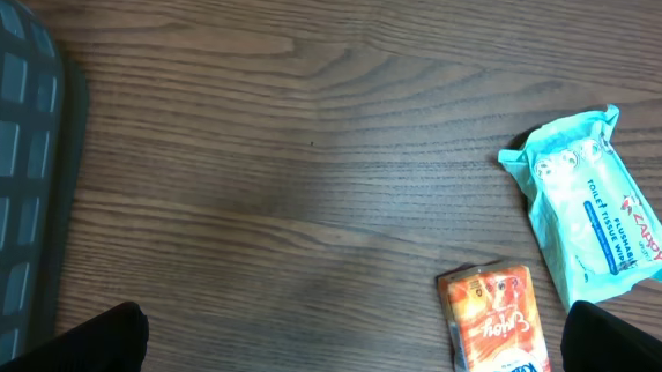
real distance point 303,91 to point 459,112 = 10.8 centimeters
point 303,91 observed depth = 25.8 centimeters
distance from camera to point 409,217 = 25.2 centimeters
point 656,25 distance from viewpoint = 25.5 centimeters
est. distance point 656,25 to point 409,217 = 22.1 centimeters
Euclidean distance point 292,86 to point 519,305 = 20.3 centimeters
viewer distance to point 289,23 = 26.0 centimeters
